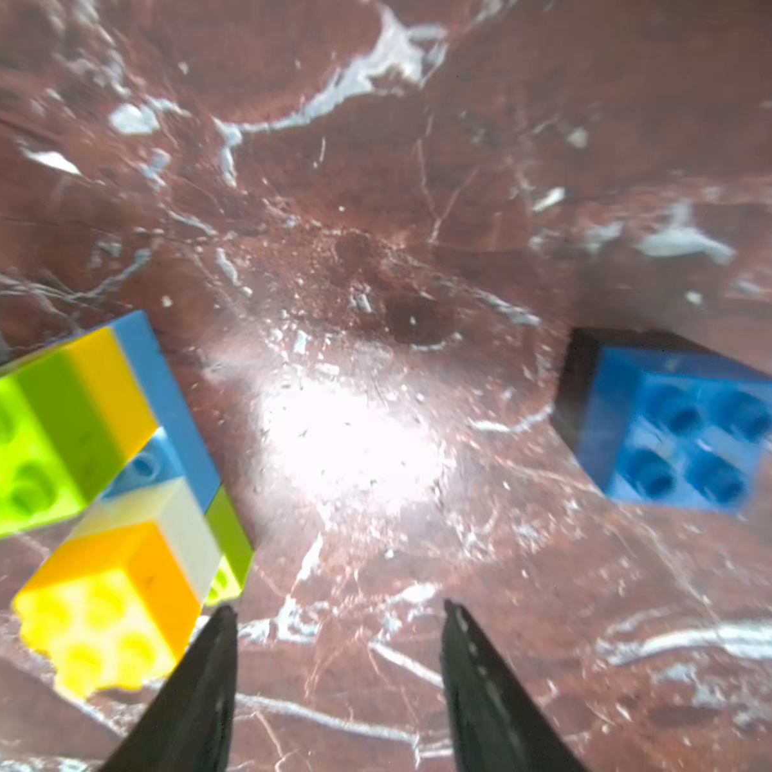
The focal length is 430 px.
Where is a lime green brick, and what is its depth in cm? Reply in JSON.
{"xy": [10, 451], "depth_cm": 9.1}
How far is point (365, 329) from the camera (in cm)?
13.7
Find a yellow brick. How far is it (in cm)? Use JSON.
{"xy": [109, 609], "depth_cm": 10.4}
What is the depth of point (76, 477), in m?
0.10
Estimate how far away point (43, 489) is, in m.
0.09
